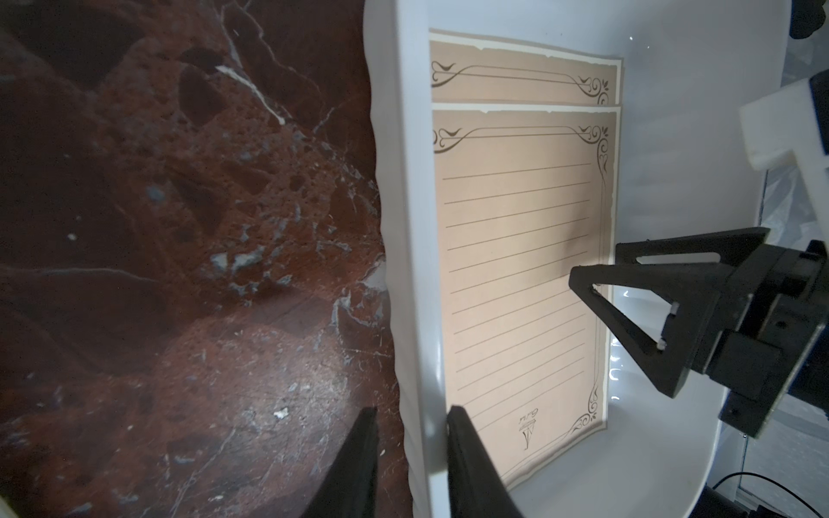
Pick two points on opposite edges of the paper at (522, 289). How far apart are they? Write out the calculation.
True size ≈ 24.7 cm
Endpoints: (518, 481), (526, 105)
Apparent size = √((526 − 518)² + (481 − 105)²) = 376 px
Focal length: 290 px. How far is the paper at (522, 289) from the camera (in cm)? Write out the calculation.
Distance from the camera = focal length × true size ÷ apparent size = 290 × 24.7 ÷ 376 = 19.1 cm
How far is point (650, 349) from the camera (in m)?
0.162
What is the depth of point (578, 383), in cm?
23.7
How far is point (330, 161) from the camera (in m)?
0.130
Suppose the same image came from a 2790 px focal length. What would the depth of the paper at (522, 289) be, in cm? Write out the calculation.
Distance from the camera = focal length × true size ÷ apparent size = 2790 × 24.7 ÷ 376 = 183.3 cm
